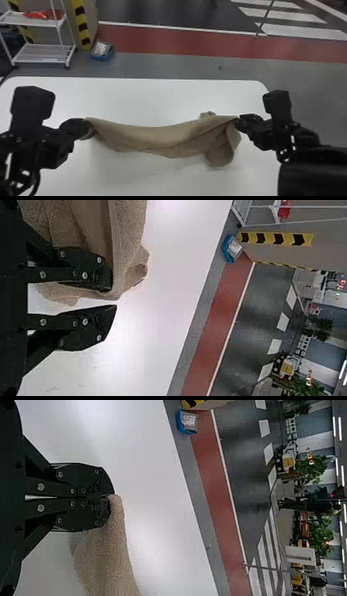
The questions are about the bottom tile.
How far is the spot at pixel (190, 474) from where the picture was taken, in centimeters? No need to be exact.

approximately 212 cm

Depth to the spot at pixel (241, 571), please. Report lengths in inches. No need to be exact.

approximately 126 in

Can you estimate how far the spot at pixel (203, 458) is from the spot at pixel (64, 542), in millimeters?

approximately 2283 mm

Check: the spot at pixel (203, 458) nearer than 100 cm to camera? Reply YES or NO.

NO

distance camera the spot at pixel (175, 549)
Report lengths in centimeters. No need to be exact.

approximately 50 cm

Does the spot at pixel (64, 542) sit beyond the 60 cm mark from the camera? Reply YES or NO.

NO

